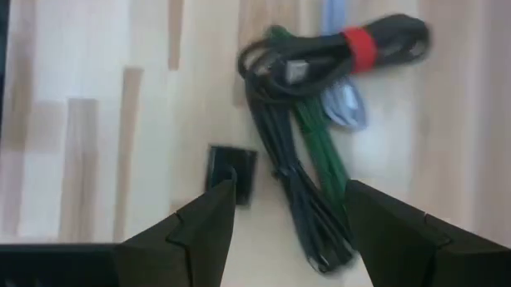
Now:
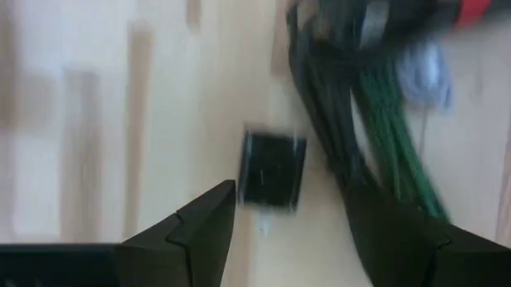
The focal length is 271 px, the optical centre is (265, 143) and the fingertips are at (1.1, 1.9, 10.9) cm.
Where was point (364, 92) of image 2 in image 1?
[301, 118]
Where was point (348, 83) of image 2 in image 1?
[287, 111]
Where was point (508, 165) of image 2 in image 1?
[412, 171]
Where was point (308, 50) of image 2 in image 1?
[253, 90]
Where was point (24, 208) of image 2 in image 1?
[27, 213]
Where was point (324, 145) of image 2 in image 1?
[270, 157]
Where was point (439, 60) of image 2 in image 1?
[353, 95]
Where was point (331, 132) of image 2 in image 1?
[275, 148]
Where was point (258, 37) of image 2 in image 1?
[222, 78]
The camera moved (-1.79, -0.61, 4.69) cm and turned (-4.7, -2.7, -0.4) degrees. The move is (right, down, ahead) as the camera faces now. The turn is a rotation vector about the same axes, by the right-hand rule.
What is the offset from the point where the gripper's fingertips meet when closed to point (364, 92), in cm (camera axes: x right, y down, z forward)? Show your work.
In image 1: (301, 118)
Lens distortion: small
With the camera's turn undone = (301, 118) rotated by (4.7, 2.7, 0.4) degrees = (315, 95)
Shift in x = 315 - 364 = -49 px
Pixels from centre = 315 - 265 = 50 px
Depth = (focal length × move right - pixels from centre × move ahead) / shift = (271 × (-1.79) - 50 × 4.69) / (-49) = (-485.09 - 234.5) / (-49) = -719.59 / (-49) = 14.7 cm
Right of the camera = (x - centre x) × depth / focal length = (364 - 265) × 14.7 / 271 = 5.4 cm
Down from the camera = (y - centre y) × depth / focal length = (92 - 143) × 14.7 / 271 = -2.8 cm
From the fingertips = (right, down, depth) - fingertips = (5.4, -2.8, 14.7) - (1.1, 1.9, 10.9) = (4.3, -4.7, 3.8) cm
Between the fingers? no
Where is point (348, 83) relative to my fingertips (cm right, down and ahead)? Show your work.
In image 1: (287, 111)
Lens distortion: small
With the camera's turn undone = (287, 111) rotated by (4.7, 2.7, 0.4) degrees = (301, 88)
Shift in x = 301 - 348 = -47 px
Pixels from centre = 301 - 265 = 36 px
Depth = (focal length × move right - pixels from centre × move ahead) / shift = (271 × (-1.79) - 36 × 4.69) / (-47) = (-485.09 - 168.84) / (-47) = -653.93 / (-47) = 13.9 cm
Right of the camera = (x - centre x) × depth / focal length = (348 - 265) × 13.9 / 271 = 4.3 cm
Down from the camera = (y - centre y) × depth / focal length = (83 - 143) × 13.9 / 271 = -3.1 cm
From the fingertips = (right, down, depth) - fingertips = (4.3, -3.1, 13.9) - (1.1, 1.9, 10.9) = (3.2, -5.0, 3.0) cm
Between the fingers? no
